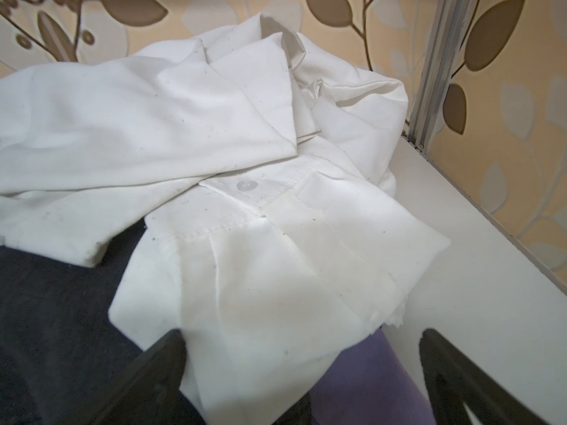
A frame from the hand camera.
Judging from the image, how far is the point at (229, 165) from the point at (532, 272) (cm)? Estimated: 29.3 cm.
Which object lies further away from the lens, the point at (477, 166) or the point at (57, 124)? It would be the point at (477, 166).
For this image, determine the depth of the point at (451, 389). (Unit: cm) 7.4 cm from the camera.
what is distance of the point at (203, 261) to the camera
(Unit: cm) Depth: 10.4 cm.
In terms of depth, which comes first from the camera: the point at (369, 49) or the point at (229, 165)? Should be the point at (229, 165).
What's the straight distance from the point at (477, 166) over to the point at (451, 389) (cm)? It's about 39.4 cm.
Say how far the point at (57, 124) is from the point at (203, 261). (Unit: cm) That's roughly 13.8 cm.
